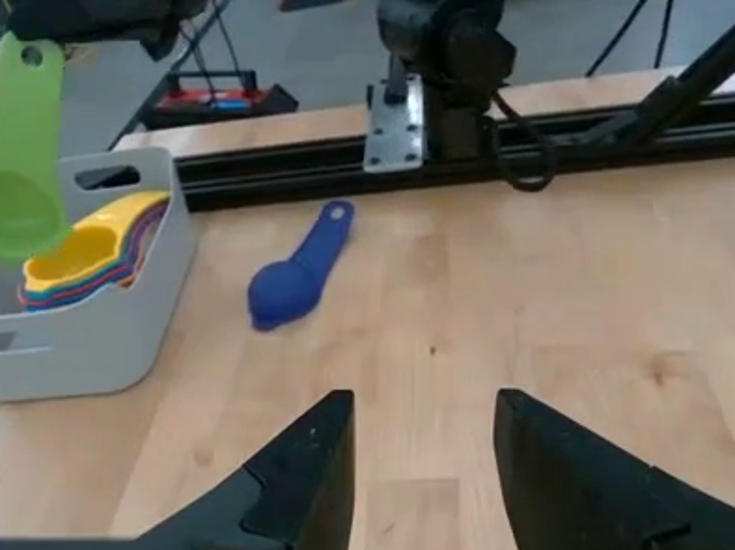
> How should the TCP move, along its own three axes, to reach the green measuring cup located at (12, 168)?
8.0 in to the left / 0.9 in up / 9.3 in forward
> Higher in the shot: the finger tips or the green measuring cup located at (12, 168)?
The green measuring cup located at (12, 168)
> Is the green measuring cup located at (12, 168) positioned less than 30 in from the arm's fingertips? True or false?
True
